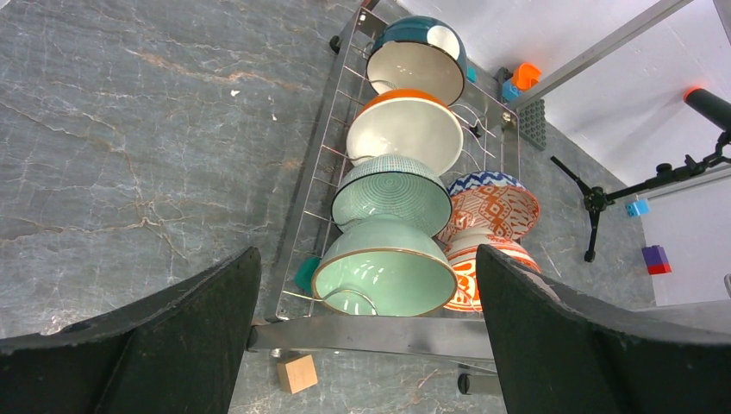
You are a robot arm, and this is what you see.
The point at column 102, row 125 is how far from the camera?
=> 31.7 centimeters
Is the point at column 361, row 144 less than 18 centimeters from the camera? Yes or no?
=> no
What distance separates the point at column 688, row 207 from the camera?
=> 85.2 centimeters
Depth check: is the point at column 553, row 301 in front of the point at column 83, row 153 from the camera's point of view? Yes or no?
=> yes
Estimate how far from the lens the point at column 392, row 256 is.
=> 32.4 centimeters
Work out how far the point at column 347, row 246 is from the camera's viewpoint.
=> 28.4 centimeters
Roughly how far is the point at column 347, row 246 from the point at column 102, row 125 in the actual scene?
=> 23.8 centimeters
